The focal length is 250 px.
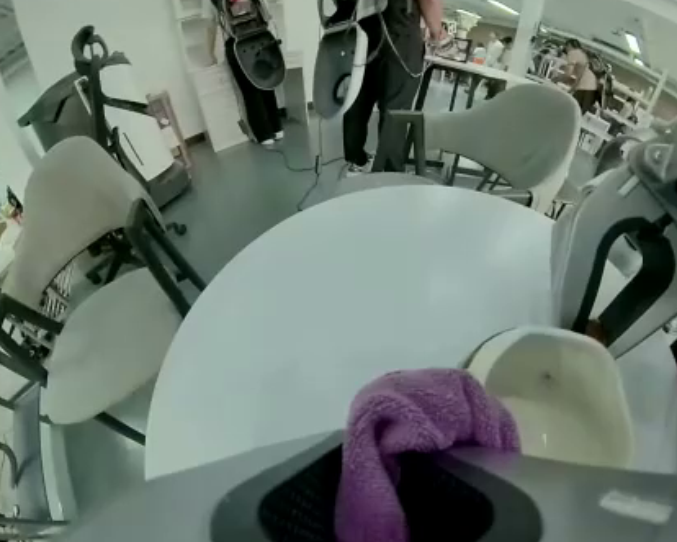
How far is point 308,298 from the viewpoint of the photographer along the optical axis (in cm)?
20.0

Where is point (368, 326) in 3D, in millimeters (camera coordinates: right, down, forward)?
(23, 42, 182)

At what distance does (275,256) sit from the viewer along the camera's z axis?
0.762 ft

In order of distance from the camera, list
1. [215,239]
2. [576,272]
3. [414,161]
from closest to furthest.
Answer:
1. [576,272]
2. [414,161]
3. [215,239]

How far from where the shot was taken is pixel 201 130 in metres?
2.188

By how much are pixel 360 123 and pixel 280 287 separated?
130.2cm

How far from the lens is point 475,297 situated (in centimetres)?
19.3

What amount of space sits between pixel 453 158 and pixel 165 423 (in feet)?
6.328

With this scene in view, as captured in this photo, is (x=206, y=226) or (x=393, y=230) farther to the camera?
(x=206, y=226)

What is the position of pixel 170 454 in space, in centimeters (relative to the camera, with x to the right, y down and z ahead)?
(-12.0, 12.0, 12.5)

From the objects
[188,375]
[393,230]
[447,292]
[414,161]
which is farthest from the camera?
[414,161]

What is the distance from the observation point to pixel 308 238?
245 millimetres

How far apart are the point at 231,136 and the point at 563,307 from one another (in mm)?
2645

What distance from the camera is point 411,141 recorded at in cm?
76.3

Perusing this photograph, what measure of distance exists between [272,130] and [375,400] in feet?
8.221

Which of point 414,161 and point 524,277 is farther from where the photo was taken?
point 414,161

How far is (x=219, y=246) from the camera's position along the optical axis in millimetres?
1308

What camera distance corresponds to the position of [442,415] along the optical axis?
0.077m

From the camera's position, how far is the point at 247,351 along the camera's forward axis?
0.174m

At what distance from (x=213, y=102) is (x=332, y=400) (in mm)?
2574

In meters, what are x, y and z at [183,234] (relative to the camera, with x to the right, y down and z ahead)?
(-0.933, -0.238, 1.398)

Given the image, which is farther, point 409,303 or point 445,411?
point 409,303

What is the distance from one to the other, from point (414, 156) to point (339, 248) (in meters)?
0.714
